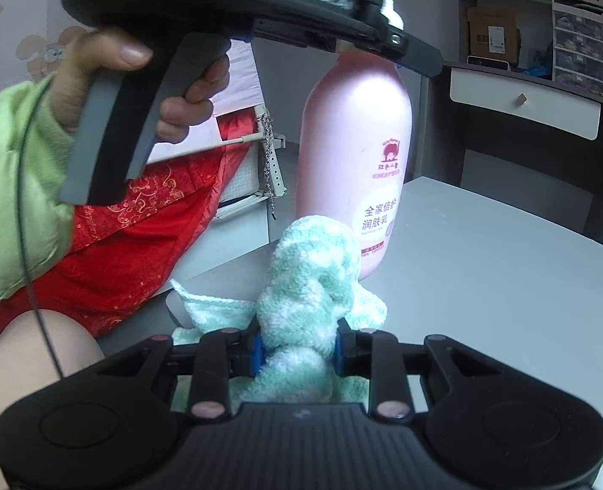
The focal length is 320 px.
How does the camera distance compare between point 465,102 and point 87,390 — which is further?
point 465,102

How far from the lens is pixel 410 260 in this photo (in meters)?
0.282

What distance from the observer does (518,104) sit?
875mm

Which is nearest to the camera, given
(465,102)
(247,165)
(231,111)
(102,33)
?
(102,33)

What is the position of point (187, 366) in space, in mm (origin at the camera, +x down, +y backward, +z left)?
(36, -85, 33)

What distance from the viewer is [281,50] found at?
2412 mm

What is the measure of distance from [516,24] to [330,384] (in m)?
1.802

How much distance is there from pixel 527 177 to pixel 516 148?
0.180 m

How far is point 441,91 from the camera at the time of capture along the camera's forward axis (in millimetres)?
1203

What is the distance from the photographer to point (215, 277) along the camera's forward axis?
0.254 metres

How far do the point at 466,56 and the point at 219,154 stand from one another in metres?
1.445

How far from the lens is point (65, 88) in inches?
4.67

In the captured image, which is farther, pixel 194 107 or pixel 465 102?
pixel 465 102

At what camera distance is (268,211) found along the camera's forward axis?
35.04 inches

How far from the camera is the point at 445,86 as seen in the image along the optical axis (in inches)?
48.03

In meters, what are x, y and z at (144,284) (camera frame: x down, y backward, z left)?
(0.092, -0.676, 0.365)

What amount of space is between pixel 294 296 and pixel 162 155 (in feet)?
1.886

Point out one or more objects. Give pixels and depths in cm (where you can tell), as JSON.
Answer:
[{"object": "green sleeve", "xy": [12, 196]}, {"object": "pale grey table", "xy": [496, 281], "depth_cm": 25.0}, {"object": "pink pump bottle", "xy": [354, 145]}, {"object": "mint-and-white towel", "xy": [313, 281], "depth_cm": 12.0}]
